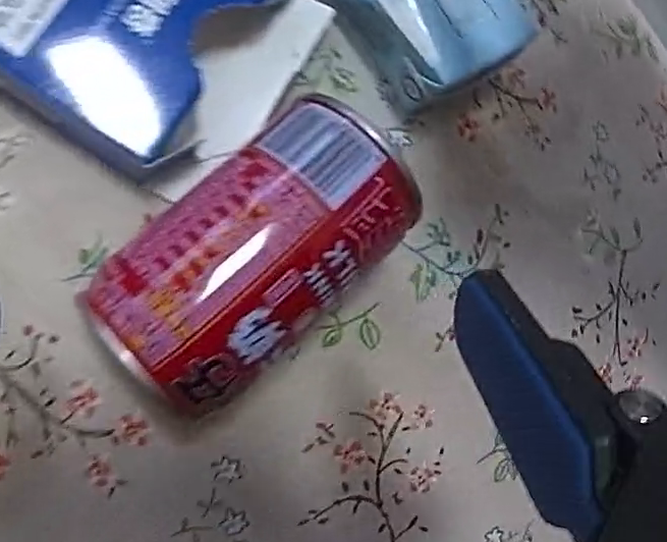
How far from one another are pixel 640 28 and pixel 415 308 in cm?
18.5

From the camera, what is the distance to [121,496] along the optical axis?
0.582 ft

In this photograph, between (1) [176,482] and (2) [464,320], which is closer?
(2) [464,320]

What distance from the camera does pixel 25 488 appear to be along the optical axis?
16.8 cm

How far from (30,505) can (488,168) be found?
0.194 meters

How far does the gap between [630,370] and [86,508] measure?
0.696 feet

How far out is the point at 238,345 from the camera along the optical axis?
0.480ft

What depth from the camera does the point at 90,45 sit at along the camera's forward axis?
0.159m

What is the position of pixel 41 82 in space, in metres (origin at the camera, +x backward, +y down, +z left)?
(-0.155, -0.051, 0.081)

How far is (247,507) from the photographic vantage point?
190 mm

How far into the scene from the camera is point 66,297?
0.579 ft

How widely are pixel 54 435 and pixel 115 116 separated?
0.098 meters

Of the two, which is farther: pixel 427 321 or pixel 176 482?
pixel 427 321

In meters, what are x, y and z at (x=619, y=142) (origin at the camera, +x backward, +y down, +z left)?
(-0.255, -0.049, -0.129)

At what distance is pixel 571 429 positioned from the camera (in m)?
0.082

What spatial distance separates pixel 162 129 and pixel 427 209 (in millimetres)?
98

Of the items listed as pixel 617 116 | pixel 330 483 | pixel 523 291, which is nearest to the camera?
pixel 330 483

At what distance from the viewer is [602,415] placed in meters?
0.083

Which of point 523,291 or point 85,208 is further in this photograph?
point 523,291

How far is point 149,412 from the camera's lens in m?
0.182

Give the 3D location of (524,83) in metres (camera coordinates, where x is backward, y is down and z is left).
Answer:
(-0.240, -0.072, -0.080)

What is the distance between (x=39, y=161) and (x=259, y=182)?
77mm

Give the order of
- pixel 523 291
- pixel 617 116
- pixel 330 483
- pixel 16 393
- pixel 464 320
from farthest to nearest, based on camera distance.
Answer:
1. pixel 617 116
2. pixel 523 291
3. pixel 330 483
4. pixel 16 393
5. pixel 464 320
